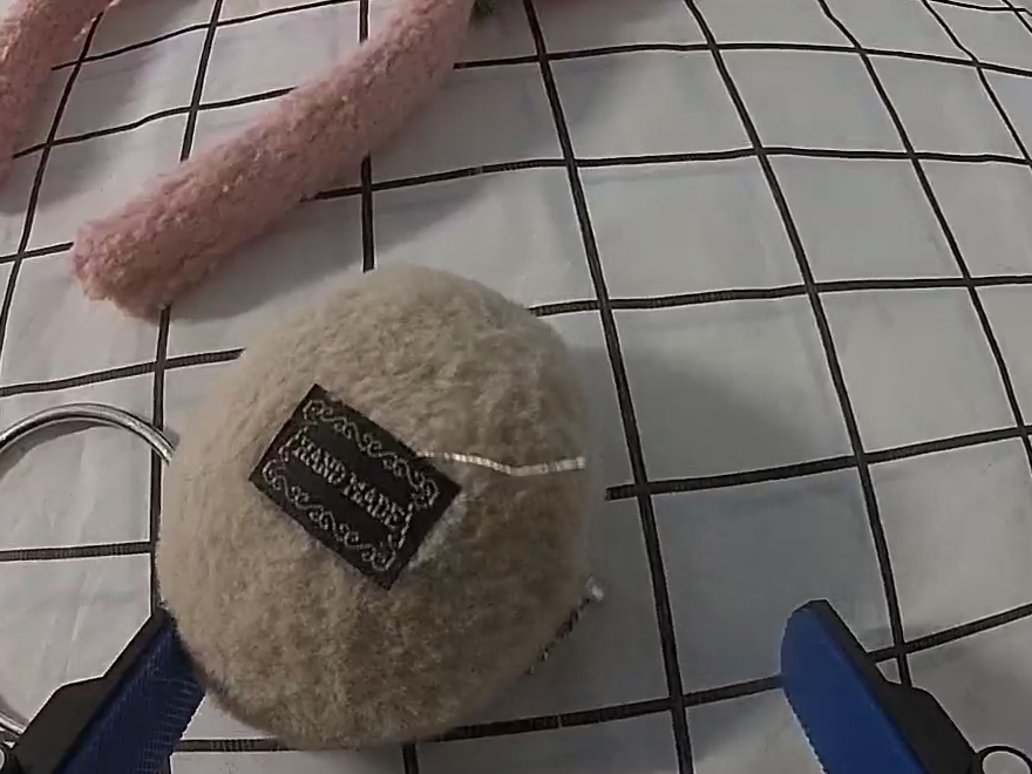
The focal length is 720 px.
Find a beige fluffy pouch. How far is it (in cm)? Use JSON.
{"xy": [373, 508], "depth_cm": 8.9}
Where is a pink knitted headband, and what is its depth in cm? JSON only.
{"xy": [256, 73], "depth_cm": 17.4}
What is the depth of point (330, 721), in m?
0.089
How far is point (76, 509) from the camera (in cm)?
13.2
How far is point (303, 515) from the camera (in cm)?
8.9
